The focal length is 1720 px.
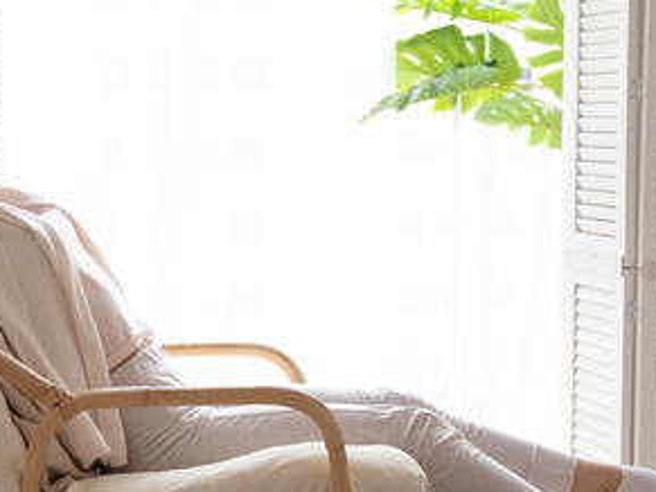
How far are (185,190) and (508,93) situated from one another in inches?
44.9

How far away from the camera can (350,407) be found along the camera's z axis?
3.33 meters

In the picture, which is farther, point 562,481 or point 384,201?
point 384,201

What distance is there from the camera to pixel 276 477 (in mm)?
2939

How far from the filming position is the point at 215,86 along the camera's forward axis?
588 cm

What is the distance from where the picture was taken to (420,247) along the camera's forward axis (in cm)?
605

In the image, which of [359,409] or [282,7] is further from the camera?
[282,7]

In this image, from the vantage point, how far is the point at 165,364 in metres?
3.48

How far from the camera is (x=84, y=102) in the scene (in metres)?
5.80

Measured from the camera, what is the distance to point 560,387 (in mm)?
4518

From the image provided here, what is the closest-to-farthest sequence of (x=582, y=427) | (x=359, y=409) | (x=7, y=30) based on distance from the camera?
(x=359, y=409), (x=582, y=427), (x=7, y=30)

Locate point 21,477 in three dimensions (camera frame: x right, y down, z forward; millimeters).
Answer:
(-542, 409, 3005)

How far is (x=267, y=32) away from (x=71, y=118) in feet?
2.40

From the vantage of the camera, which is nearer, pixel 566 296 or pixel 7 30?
pixel 566 296

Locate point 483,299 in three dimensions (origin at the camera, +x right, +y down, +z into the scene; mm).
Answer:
(543, 187, 6092)

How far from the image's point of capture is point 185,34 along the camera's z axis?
5822 millimetres

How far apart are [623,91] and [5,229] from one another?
5.24 feet

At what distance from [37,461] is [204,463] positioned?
0.48m

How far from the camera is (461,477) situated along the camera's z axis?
3.21 meters

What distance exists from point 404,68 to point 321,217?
1.93 ft

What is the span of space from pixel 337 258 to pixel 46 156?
1071 millimetres

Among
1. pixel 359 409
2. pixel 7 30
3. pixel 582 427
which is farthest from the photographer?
pixel 7 30

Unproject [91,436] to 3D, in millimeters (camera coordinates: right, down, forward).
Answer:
(-438, 353, 3155)
